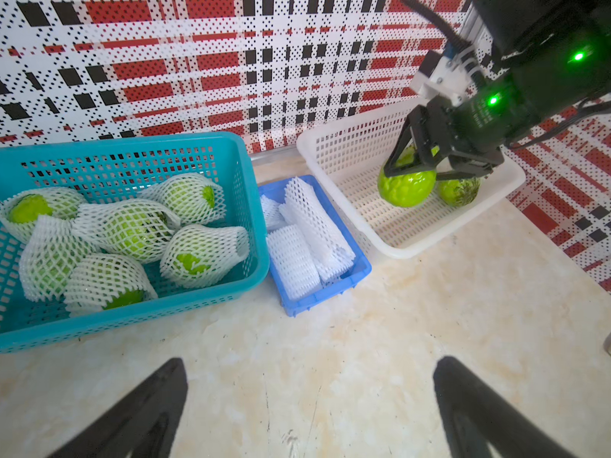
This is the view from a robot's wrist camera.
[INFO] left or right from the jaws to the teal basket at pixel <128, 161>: left
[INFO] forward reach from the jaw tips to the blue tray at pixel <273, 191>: 349 mm
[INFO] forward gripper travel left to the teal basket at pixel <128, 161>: 329 mm
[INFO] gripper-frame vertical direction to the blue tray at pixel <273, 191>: down
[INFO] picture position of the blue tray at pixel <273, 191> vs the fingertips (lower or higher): higher
